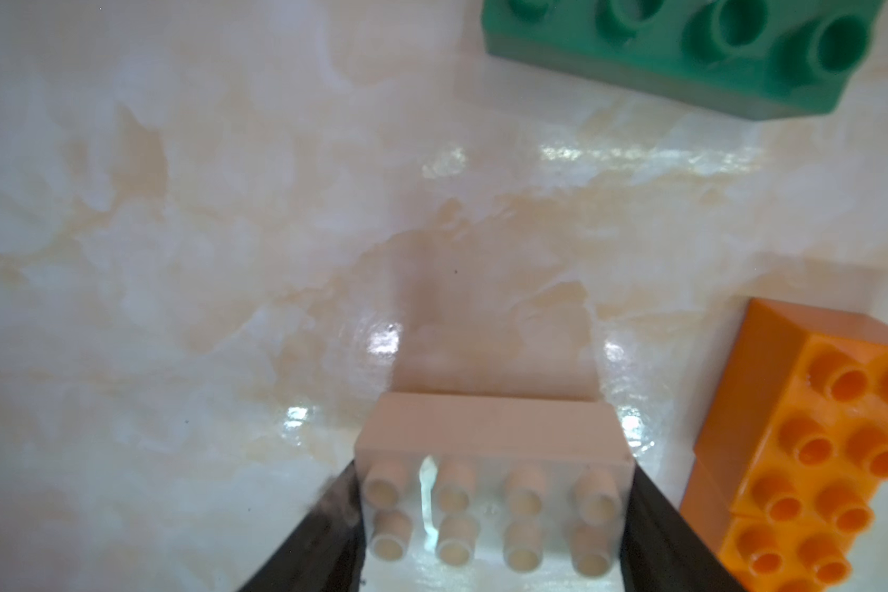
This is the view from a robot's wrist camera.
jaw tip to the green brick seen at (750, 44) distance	104 millimeters
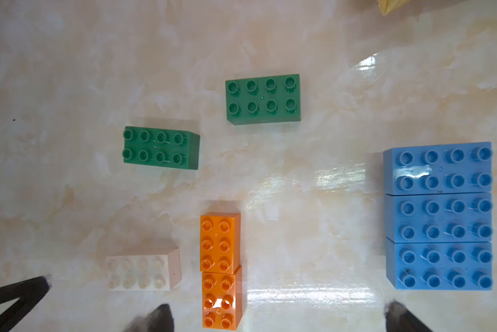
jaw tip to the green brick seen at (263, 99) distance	157 millimeters
